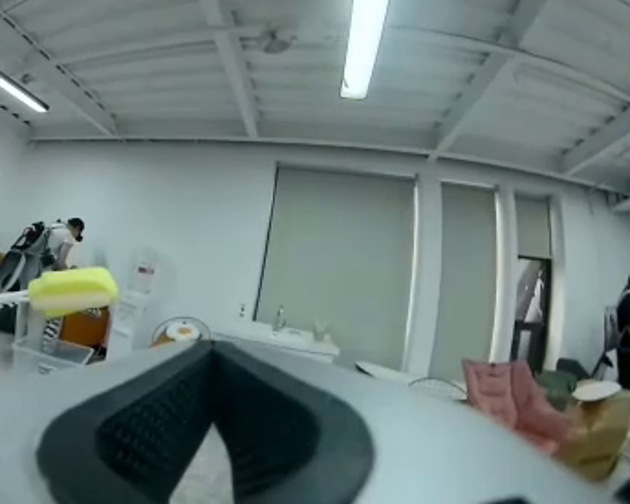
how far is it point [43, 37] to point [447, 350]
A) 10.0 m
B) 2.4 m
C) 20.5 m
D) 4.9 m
D
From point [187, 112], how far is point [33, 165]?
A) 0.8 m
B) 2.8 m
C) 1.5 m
B
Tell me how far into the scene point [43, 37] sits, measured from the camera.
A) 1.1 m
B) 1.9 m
A
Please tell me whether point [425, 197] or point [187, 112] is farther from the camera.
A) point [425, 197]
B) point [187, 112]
A
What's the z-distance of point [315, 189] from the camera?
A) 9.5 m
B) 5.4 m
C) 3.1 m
C
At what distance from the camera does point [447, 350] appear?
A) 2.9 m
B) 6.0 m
A
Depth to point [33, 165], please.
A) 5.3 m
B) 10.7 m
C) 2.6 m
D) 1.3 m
C
